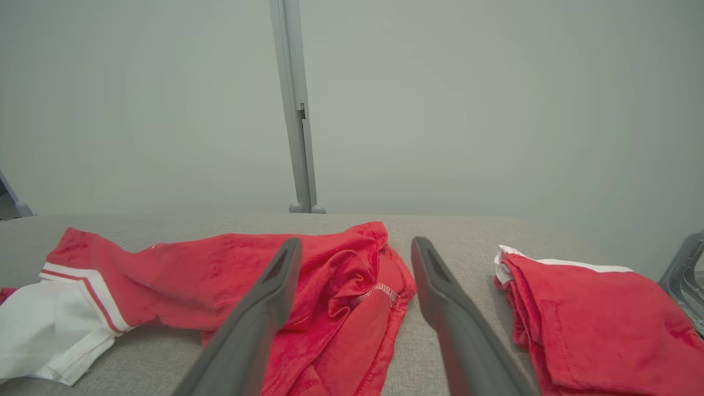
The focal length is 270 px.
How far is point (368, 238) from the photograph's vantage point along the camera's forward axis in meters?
0.28

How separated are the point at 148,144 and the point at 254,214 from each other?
1.705ft

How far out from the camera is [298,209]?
30.75 inches

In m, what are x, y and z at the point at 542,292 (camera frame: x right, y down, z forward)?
(0.149, 0.057, 0.210)

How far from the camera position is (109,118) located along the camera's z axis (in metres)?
0.70

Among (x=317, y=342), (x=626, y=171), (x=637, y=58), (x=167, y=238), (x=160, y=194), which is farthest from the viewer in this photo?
(x=160, y=194)

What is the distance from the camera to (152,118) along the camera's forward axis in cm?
69.2

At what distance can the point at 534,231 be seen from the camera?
391mm

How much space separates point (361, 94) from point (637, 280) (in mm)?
551

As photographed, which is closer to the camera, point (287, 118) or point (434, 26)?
point (434, 26)

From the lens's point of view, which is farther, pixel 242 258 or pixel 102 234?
pixel 102 234

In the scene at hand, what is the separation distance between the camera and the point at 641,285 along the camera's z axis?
0.755 ft

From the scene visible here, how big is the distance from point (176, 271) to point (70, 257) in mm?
163

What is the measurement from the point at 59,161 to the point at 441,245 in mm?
1104

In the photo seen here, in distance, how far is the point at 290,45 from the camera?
58.3 centimetres

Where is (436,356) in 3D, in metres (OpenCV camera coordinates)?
(0.066, 0.106, 0.210)

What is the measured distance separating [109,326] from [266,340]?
0.726 feet

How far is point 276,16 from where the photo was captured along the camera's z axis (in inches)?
22.03

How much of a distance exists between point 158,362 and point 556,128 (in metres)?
0.78

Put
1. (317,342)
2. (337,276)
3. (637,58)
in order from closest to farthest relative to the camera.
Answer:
(317,342)
(337,276)
(637,58)

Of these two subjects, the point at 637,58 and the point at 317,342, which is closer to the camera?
the point at 317,342

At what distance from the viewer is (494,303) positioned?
0.846ft

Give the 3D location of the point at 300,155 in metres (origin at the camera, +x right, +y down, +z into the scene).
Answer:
(-0.136, -0.170, 0.708)
